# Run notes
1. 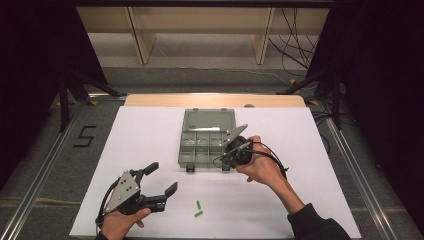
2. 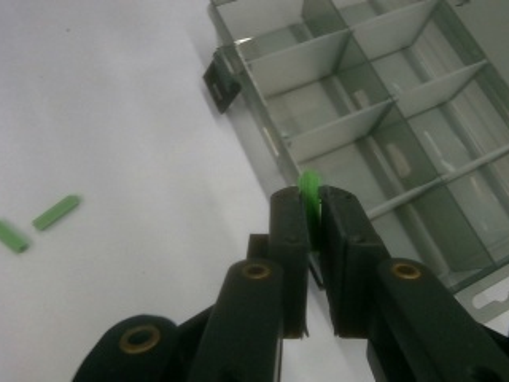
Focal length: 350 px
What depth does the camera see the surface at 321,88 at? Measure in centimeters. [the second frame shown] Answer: 22.3 cm
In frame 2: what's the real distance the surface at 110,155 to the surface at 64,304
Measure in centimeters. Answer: 8.4 cm
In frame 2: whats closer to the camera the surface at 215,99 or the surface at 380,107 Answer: The surface at 380,107
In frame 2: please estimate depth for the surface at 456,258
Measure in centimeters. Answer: 17.9 cm
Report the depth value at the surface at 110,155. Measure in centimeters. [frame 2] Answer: 20.8 cm
